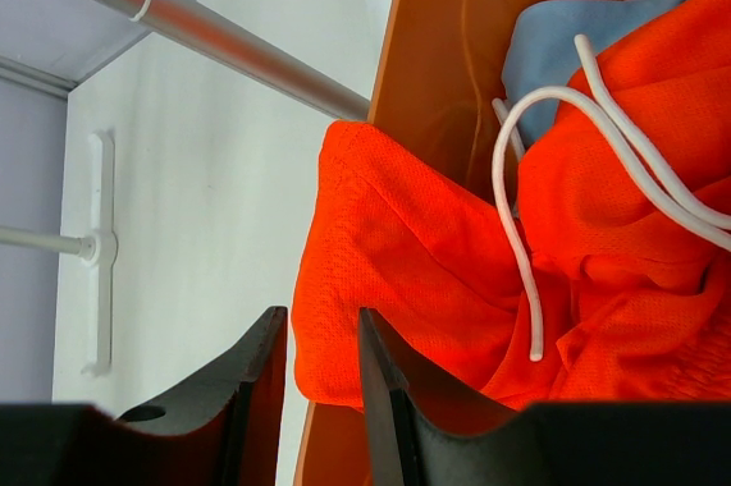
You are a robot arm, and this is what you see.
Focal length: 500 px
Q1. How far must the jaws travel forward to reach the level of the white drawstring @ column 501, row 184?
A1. ~115 mm.

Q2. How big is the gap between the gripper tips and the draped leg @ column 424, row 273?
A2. ~128 mm.

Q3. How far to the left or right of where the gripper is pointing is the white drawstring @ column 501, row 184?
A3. Right: 94 mm.

